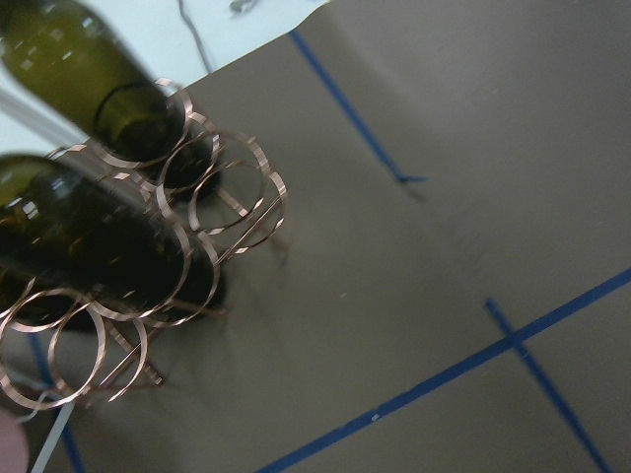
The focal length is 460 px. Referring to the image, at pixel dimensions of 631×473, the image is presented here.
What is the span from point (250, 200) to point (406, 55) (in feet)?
0.738

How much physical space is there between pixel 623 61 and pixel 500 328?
293mm

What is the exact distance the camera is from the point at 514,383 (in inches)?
14.99

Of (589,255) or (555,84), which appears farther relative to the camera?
(555,84)

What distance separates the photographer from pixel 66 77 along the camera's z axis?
32.7cm

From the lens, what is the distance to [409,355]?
0.401 meters

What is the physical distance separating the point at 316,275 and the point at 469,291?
139mm

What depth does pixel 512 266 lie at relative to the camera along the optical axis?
1.338 ft

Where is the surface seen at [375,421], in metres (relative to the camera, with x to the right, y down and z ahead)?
(0.050, 0.155, 0.391)

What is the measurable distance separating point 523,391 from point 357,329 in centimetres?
14.5

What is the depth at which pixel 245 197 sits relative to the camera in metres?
0.468

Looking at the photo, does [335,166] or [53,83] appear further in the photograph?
[335,166]

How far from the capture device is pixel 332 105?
1.581ft

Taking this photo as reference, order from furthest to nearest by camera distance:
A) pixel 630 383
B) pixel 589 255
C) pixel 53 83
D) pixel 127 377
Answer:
pixel 127 377 > pixel 589 255 > pixel 630 383 > pixel 53 83

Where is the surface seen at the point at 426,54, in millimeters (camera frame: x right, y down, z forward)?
(116, -194, 482)

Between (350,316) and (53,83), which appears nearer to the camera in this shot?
(53,83)

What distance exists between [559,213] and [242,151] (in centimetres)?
31.4

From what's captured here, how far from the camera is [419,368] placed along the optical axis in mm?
396

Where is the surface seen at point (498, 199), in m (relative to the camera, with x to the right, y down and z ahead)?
(0.170, -0.037, 0.427)

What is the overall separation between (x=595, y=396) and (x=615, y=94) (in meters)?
0.282

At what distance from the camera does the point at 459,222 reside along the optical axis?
42.7 centimetres

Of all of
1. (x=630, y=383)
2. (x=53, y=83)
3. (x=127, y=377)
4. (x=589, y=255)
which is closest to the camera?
(x=53, y=83)

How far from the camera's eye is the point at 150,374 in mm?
431
